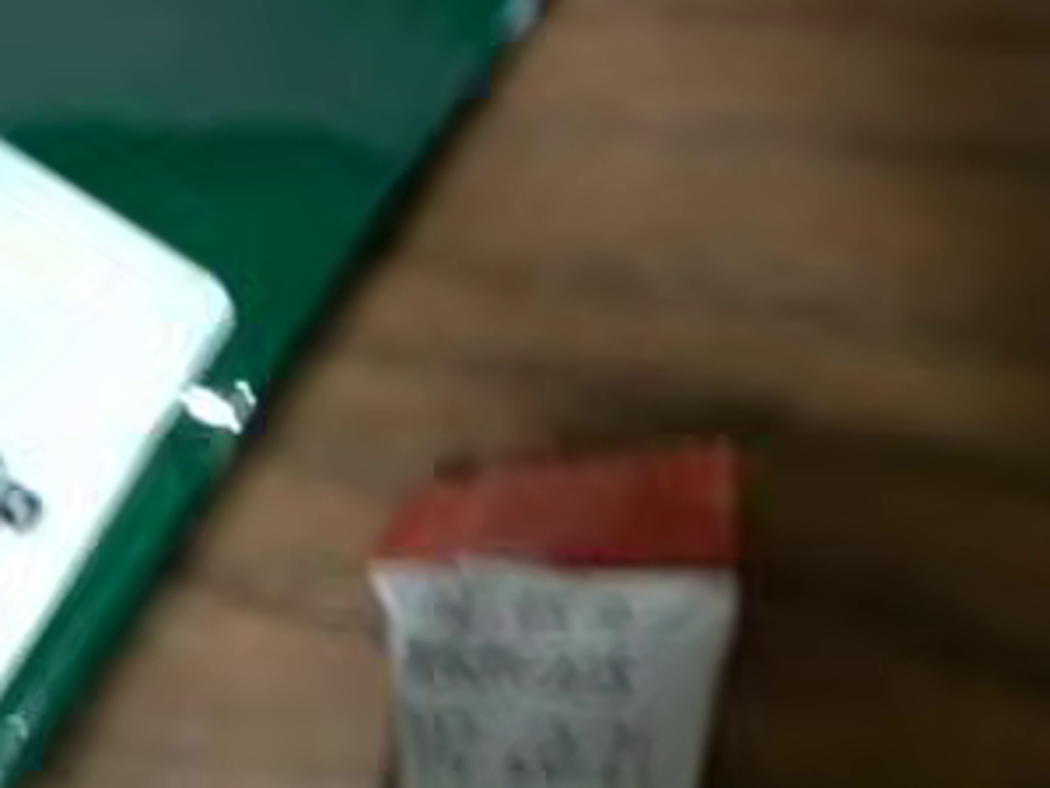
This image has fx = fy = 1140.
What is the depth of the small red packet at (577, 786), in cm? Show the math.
Actual size ~ 2.5 cm
Endpoints: (390, 786), (698, 786)
Size in pixels = 698 - 390 = 308 px
Depth = focal length * actual size / size in pixels = 1140 * 2.5 / 308 = 9.3 cm
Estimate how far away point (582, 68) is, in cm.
11.4
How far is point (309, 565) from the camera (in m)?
0.115
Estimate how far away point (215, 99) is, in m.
0.108
